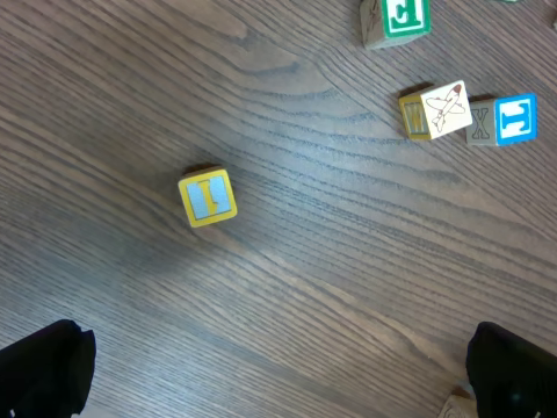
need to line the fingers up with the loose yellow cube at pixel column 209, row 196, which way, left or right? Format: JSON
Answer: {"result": "left"}
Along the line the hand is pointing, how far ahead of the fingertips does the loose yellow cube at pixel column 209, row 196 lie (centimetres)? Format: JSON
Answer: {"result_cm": 13.5}
